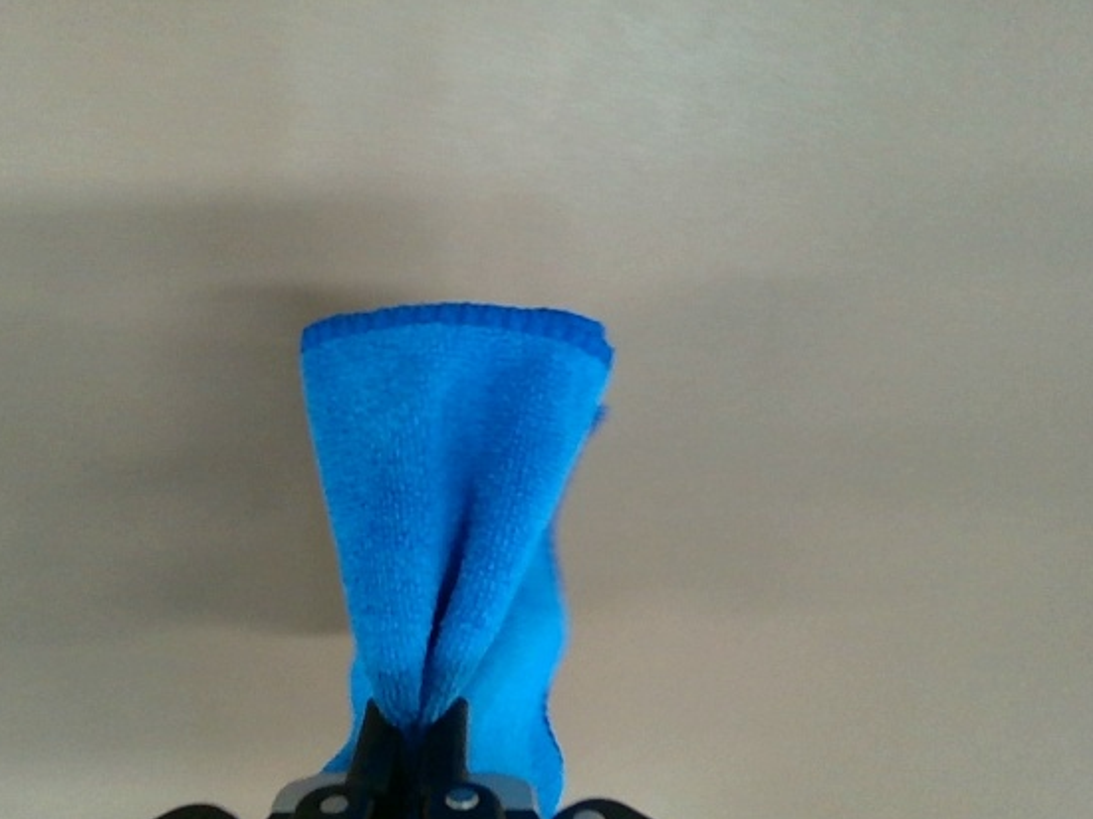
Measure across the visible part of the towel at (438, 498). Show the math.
Real size ≈ 8.5 cm
Edges: (411, 742), (461, 305)
Size in pixels = √((461 - 411)² + (742 - 305)²) = 440 px
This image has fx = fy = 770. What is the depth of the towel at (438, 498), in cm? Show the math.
Distance from the camera = focal length · real size / size in pixels = 770 · 8.5 / 440 = 14.9 cm
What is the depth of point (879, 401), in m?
0.327
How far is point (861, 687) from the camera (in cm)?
38.2
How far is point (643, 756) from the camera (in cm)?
39.3
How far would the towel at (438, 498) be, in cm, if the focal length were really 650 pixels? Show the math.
Distance from the camera = focal length · real size / size in pixels = 650 · 8.5 / 440 = 12.6 cm
